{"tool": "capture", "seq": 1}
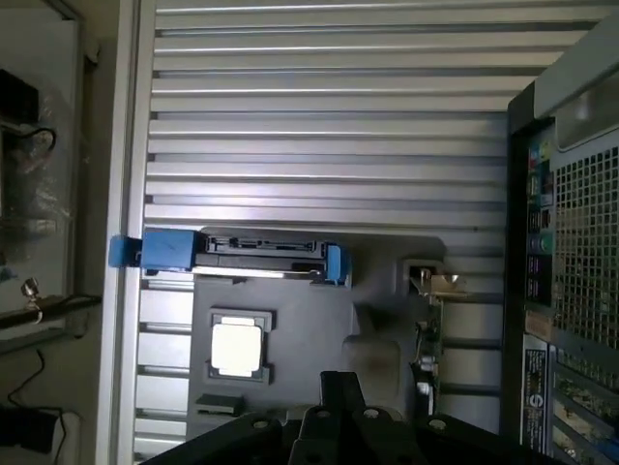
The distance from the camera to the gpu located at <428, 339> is 26.2cm.
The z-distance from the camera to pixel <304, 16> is 35.3cm.
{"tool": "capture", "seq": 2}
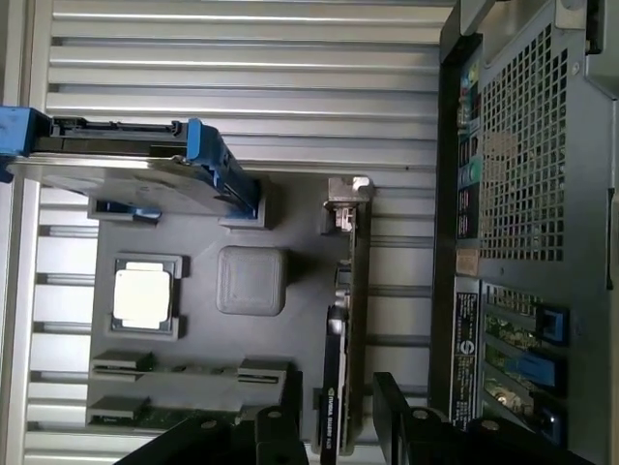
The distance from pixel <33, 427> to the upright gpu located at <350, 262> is 29.5cm.
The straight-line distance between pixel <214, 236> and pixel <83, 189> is 10.5cm.
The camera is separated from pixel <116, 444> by 30.5cm.
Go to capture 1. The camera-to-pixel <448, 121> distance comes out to 33.8cm.
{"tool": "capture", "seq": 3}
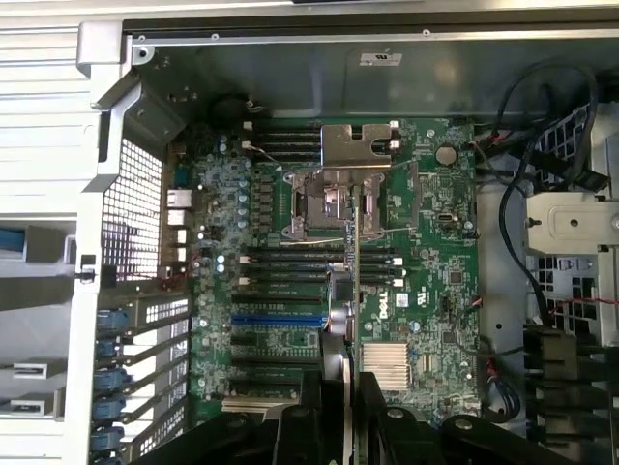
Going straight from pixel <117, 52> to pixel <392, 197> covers 26.4cm.
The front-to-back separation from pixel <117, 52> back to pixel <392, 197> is 13.2cm.
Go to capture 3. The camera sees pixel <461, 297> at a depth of 37.3cm.
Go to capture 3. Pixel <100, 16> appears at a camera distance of 44.4cm.
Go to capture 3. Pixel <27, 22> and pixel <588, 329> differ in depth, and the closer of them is pixel <588, 329>.
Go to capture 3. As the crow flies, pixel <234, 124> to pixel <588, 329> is 37.1cm.
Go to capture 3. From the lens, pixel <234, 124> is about 39.6cm away.
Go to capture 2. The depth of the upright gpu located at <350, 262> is 24.8cm.
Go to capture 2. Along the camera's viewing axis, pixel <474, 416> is 28.0cm out.
